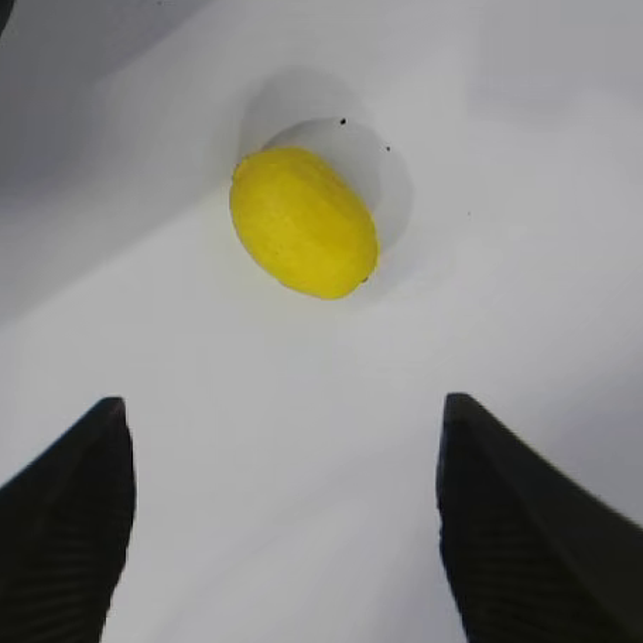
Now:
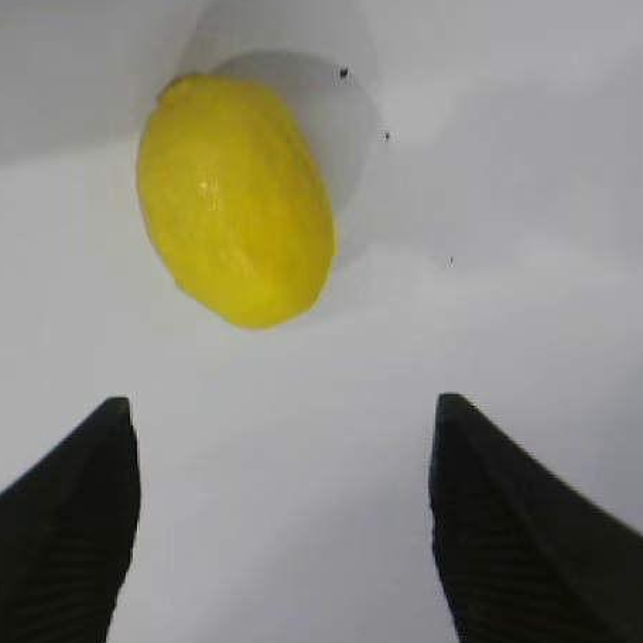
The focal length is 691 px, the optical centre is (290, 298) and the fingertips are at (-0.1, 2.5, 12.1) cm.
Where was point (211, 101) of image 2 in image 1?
[266, 165]
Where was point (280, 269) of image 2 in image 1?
[342, 253]
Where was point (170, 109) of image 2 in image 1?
[241, 180]
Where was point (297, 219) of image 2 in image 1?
[342, 217]
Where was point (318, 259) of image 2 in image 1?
[367, 243]
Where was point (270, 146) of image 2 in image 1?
[312, 179]
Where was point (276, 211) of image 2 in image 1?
[327, 216]
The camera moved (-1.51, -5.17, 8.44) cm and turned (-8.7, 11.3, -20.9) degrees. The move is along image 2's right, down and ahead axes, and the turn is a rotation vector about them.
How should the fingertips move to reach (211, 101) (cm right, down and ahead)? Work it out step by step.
Same point in image 1: (266, 165)
Lens distortion: small
Without the rotation = (266, 165) rotated by (8.7, -11.3, 20.9) degrees = (198, 25)
Disparity in y = 25 − 101 = -76 px
Pixels from centre = 25 − 298 = -273 px
Depth = (focal length × move down − pixels from centre × move ahead) / disparity = (691 × (-5.17) − (-273) × 8.44) / (-76) = (-3572.47 − (-2304.12)) / (-76) = -1268.35 / (-76) = 16.7 cm
Right of the camera = (x − centre x) × depth / focal length = (211 − 290) × 16.7 / 691 = -1.9 cm
Down from the camera = (y − centre y) × depth / focal length = (101 − 298) × 16.7 / 691 = -4.8 cm
From the fingertips = (right, down, depth) − fingertips = (-1.9, -4.8, 16.7) − (-0.1, 2.5, 12.1) = (-1.8, -7.3, 4.6) cm
Is that point where the fingertips would close? no
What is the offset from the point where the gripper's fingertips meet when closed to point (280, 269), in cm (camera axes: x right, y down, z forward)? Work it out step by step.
Same point in image 1: (342, 253)
Lens distortion: small
Without the rotation = (342, 253) rotated by (8.7, -11.3, 20.9) degrees = (240, 145)
Disparity in y = 145 − 269 = -124 px
Pixels from centre = 145 − 298 = -153 px
Depth = (focal length × move down − pixels from centre × move ahead) / disparity = (691 × (-5.17) − (-153) × 8.44) / (-124) = (-3572.47 − (-1291.32)) / (-124) = -2281.15 / (-124) = 18.4 cm
Right of the camera = (x − centre x) × depth / focal length = (280 − 290) × 18.4 / 691 = -0.3 cm
Down from the camera = (y − centre y) × depth / focal length = (269 − 298) × 18.4 / 691 = -0.8 cm
From the fingertips = (right, down, depth) − fingertips = (-0.3, -0.8, 18.4) − (-0.1, 2.5, 12.1) = (-0.2, -3.3, 6.3) cm
Is that point where the fingertips would close? no
